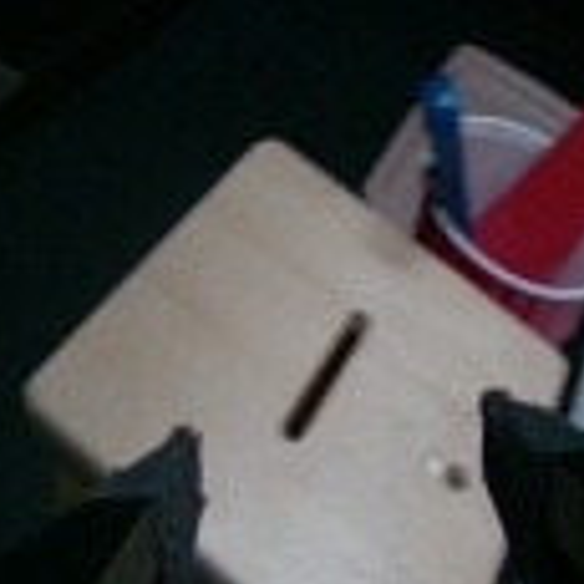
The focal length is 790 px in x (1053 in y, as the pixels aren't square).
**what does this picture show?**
a blurry close-up of a pale wooden piece with a slot in it, seen between dark gripper fingers, with a white-rimmed container behind it.

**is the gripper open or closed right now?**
it's open

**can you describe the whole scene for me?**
a light wooden object with rounded corners, a narrow slot and a small round spot fills most of the view, with dark gripper fingers at the bottom corners. behind it at the upper right is a see-through container with a white rim, along with something blue and something red. the background is very dark.

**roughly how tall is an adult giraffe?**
an adult giraffe is usually about 4.5 to 5.5 metres tall.

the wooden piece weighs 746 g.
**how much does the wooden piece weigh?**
it weighs 746 g.

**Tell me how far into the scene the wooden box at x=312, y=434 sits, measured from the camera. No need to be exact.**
27cm

